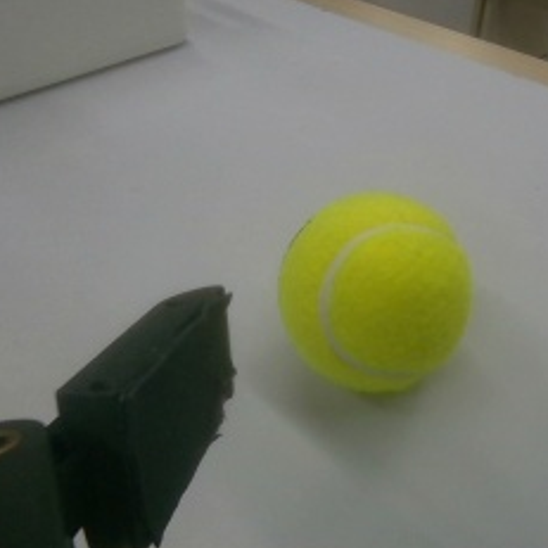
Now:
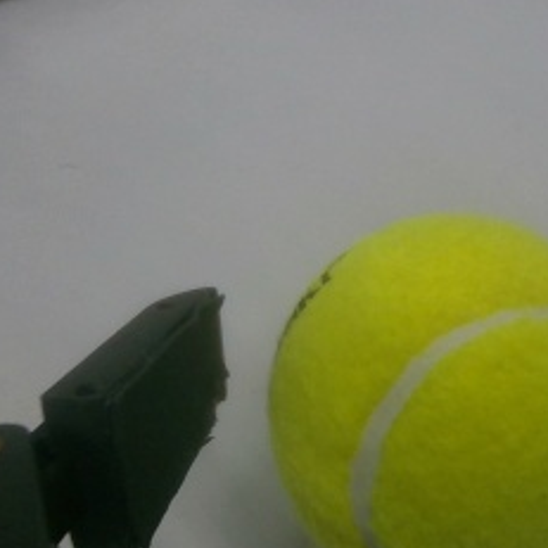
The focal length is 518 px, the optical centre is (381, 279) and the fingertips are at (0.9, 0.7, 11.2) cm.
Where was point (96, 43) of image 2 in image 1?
[145, 107]
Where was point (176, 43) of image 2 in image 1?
[204, 106]
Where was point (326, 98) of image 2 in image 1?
[314, 143]
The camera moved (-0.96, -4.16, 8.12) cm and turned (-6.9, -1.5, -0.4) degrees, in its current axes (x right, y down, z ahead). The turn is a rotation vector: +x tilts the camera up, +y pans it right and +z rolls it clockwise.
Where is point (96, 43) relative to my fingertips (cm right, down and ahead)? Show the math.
Match in image 1: (145, 107)
Lens distortion: small
Corrected for the turn = (145, 107) rotated by (6.9, 1.5, 0.4) degrees = (152, 35)
Shift in x = 152 - 96 = 56 px
Pixels from centre = 152 - 381 = -229 px
Depth = (focal length * move right - pixels from centre * move ahead) / shift = (518 * (-0.96) - (-229) * 8.12) / 56 = (-497.28 - (-1859.48)) / 56 = 1362.2 / 56 = 24.3 cm
Right of the camera: about -13.5 cm
Down from the camera: about -11.2 cm
From the fingertips = (right, down, depth) - fingertips = (-13.5, -11.2, 24.3) - (0.9, 0.7, 11.2) = (-14.4, -11.9, 13.1) cm
Would the fingertips close on that exact spot? no
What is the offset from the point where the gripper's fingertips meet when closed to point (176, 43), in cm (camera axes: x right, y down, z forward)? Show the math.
Match in image 1: (204, 106)
Lens distortion: small
Corrected for the turn = (204, 106) rotated by (6.9, 1.5, 0.4) degrees = (212, 34)
Shift in x = 212 - 176 = 36 px
Pixels from centre = 212 - 381 = -169 px
Depth = (focal length * move right - pixels from centre * move ahead) / shift = (518 * (-0.96) - (-169) * 8.12) / 36 = (-497.28 - (-1372.28)) / 36 = 875 / 36 = 24.3 cm
Right of the camera = (x - centre x) * depth / focal length = (176 - 381) * 24.3 / 518 = -9.6 cm
Down from the camera = (y - centre y) * depth / focal length = (43 - 279) * 24.3 / 518 = -11.1 cm
From the fingertips = (right, down, depth) - fingertips = (-9.6, -11.1, 24.3) - (0.9, 0.7, 11.2) = (-10.5, -11.8, 13.1) cm
Would the fingertips close on that exact spot? no
